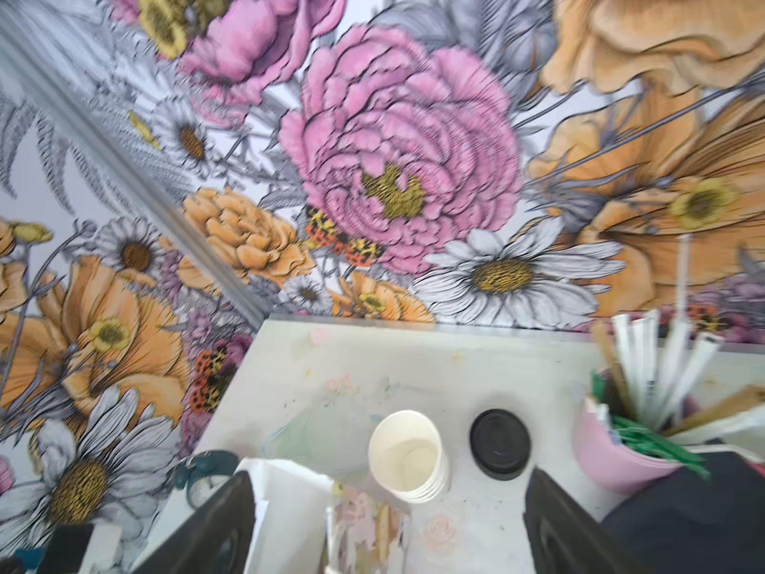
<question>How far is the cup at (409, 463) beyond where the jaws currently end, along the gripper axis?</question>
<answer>Looks like 0.220 metres.</answer>
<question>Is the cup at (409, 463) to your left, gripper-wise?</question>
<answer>Nope.</answer>
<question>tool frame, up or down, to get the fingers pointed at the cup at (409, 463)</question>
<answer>Shift down.</answer>
